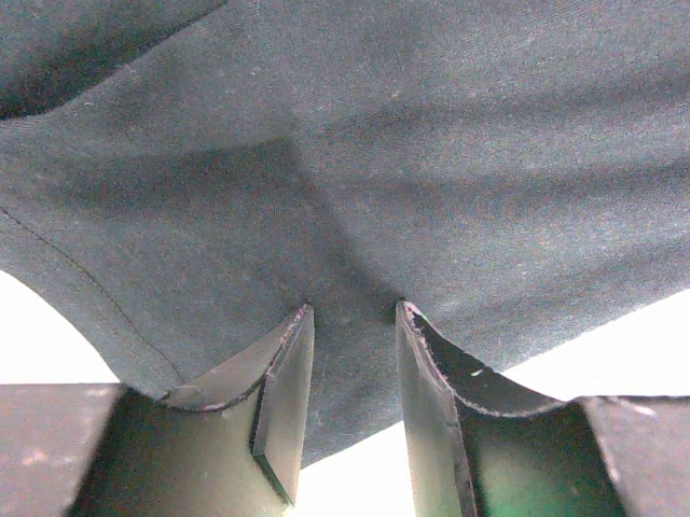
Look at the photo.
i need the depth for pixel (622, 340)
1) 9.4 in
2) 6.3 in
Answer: 2
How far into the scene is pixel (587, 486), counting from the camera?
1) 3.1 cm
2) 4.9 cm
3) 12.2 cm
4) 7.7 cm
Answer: 1
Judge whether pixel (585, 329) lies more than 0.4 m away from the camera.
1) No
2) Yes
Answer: 1
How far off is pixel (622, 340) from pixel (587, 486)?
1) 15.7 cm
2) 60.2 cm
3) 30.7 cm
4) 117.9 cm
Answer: 1
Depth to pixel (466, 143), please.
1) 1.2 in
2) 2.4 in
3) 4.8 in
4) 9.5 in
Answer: 3
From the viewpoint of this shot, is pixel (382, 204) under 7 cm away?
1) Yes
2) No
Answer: 2
